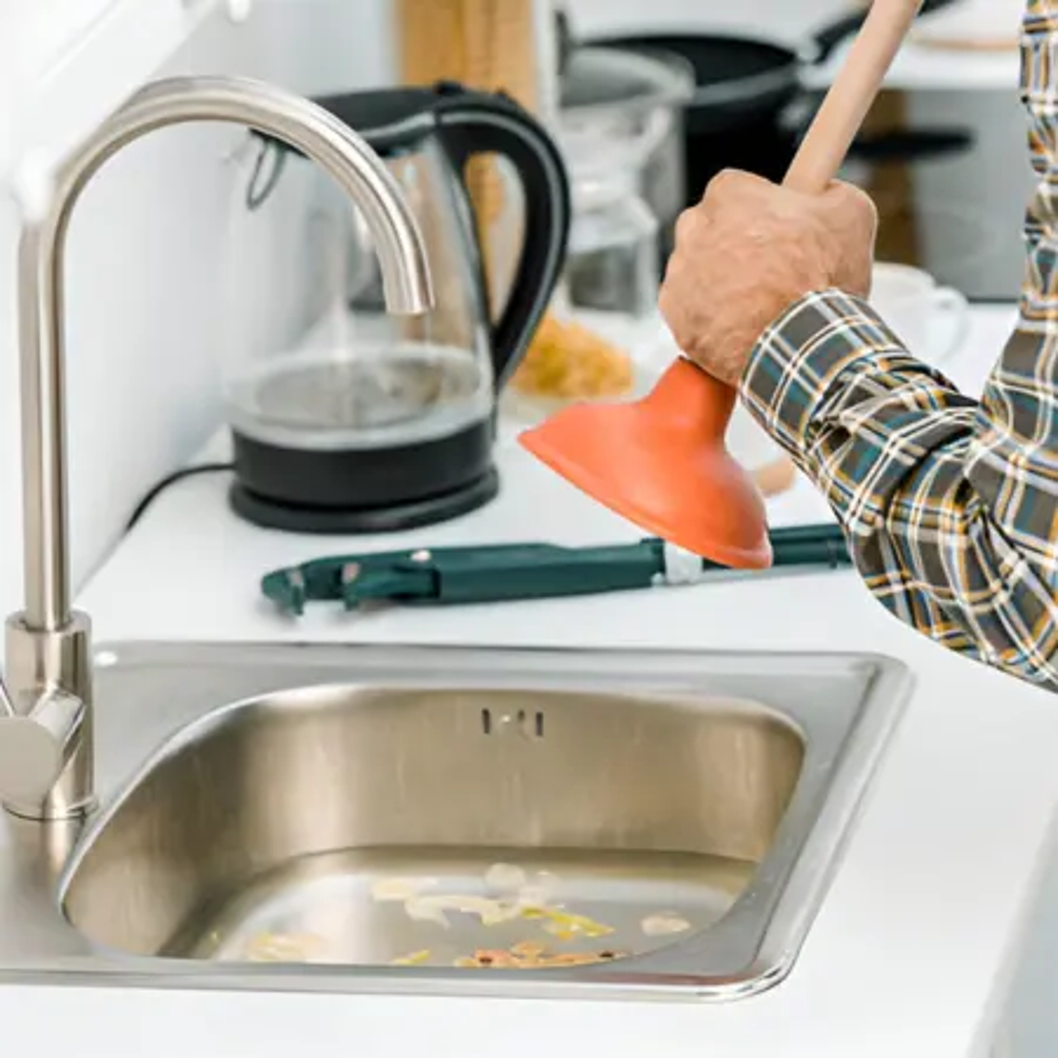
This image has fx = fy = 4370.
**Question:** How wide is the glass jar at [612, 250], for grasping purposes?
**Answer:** about 0.06 m

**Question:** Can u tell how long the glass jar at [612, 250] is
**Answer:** about 0.10 m

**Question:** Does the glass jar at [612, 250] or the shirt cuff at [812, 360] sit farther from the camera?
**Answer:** the glass jar

